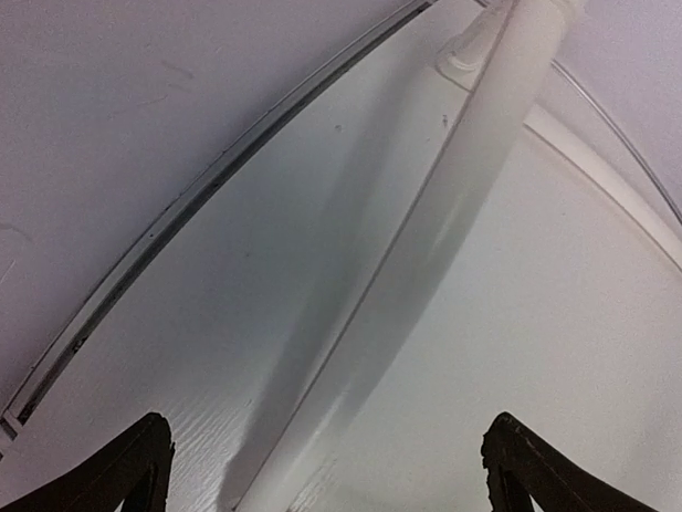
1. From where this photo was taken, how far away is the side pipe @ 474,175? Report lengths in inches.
5.9 inches from the camera.
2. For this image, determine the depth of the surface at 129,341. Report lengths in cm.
The surface at 129,341 sits about 22.1 centimetres away.
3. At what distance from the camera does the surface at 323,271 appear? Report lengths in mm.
It's 258 millimetres away.
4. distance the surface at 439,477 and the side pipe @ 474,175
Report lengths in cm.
approx 22.1 centimetres
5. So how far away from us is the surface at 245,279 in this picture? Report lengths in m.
0.246 metres from the camera.
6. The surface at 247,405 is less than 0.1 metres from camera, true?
no
